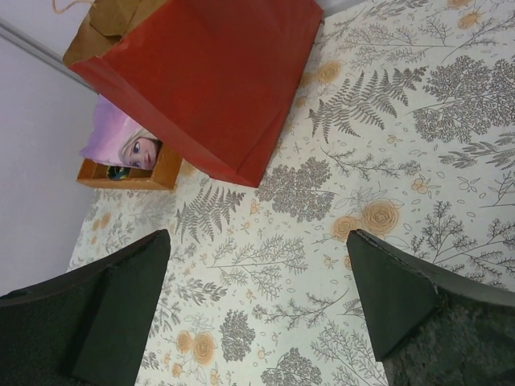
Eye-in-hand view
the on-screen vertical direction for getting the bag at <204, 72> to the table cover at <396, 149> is down
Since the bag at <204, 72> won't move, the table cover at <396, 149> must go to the left in the image to meet it.
